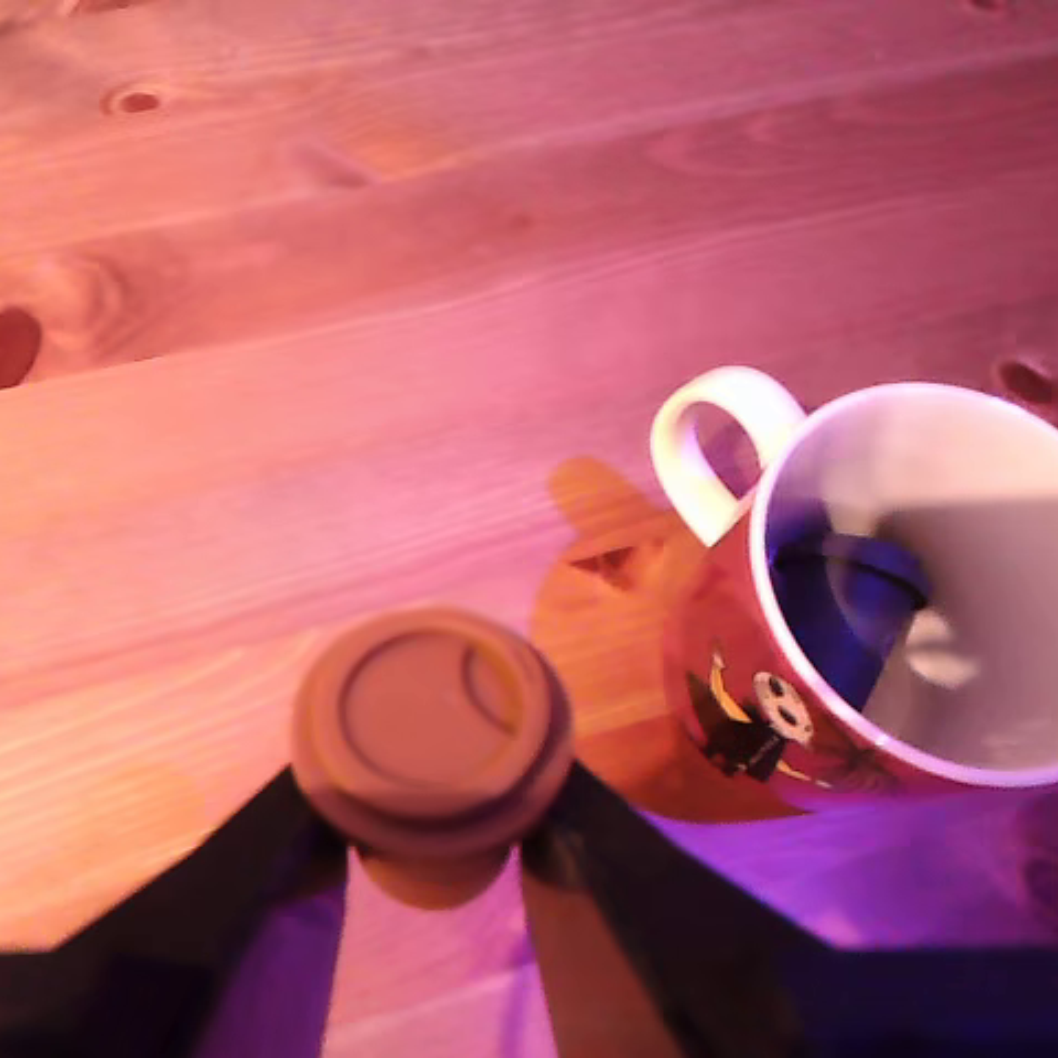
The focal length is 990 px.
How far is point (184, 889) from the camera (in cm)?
8.7
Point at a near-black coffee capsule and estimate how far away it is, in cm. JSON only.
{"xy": [847, 607], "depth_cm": 23.6}
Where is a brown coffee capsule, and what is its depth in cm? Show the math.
Position in the image: (435, 728)
Opposite edges: (293, 726), (570, 741)
Size in the image = √((570 − 293)² + (741 − 726)²) = 277 px
Real size ≈ 3.0 cm
Depth = focal length × real size ÷ size in the image = 990 × 3.0 ÷ 277 = 10.7 cm
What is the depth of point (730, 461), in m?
0.290
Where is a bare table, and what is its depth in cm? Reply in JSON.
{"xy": [228, 441], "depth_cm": 28.4}
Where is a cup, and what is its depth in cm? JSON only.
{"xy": [779, 684], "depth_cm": 19.3}
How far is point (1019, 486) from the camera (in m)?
0.215
